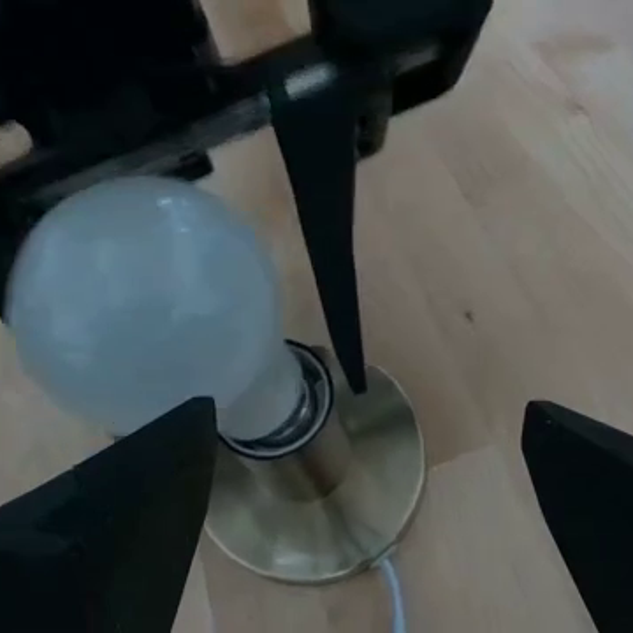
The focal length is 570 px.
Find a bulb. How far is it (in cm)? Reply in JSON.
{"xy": [145, 301], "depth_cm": 10.9}
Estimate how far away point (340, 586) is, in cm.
21.8
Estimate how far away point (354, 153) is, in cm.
14.4
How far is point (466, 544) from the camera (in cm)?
21.8
